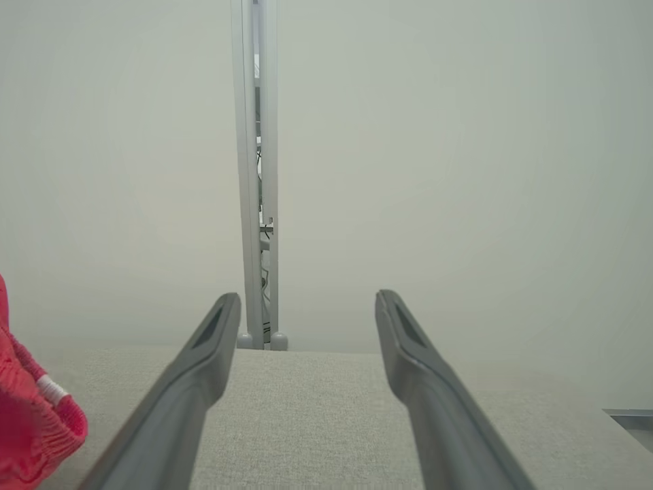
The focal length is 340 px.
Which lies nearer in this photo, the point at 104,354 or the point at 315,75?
the point at 104,354

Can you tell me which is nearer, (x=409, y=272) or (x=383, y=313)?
(x=383, y=313)

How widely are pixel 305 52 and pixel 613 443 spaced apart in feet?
2.153

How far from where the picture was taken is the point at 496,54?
0.579 m

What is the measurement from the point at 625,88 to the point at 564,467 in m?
0.631

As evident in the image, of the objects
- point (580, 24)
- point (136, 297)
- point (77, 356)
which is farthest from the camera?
point (136, 297)

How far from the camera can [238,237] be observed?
2.172 feet

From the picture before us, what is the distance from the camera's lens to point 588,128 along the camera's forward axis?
61.0cm

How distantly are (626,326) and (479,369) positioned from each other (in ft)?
1.670

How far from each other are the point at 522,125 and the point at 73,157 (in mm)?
835

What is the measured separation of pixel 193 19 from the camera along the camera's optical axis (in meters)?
0.554

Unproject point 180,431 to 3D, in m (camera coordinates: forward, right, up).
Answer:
(0.064, -0.029, -0.037)

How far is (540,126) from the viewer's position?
0.611m

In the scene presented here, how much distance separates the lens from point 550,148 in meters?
0.622

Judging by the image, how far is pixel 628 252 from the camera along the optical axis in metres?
0.673

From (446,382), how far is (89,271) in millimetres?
797

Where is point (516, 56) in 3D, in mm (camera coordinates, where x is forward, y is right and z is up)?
(579, 321, 318)

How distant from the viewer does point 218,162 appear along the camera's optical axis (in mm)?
621

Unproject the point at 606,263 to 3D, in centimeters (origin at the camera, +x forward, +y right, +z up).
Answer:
(68.0, 54.5, -3.7)

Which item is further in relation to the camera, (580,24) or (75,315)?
(75,315)

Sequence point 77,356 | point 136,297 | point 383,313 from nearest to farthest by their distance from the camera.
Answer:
point 383,313
point 77,356
point 136,297

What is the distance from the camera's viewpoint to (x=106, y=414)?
299 mm

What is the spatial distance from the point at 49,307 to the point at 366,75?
815 millimetres
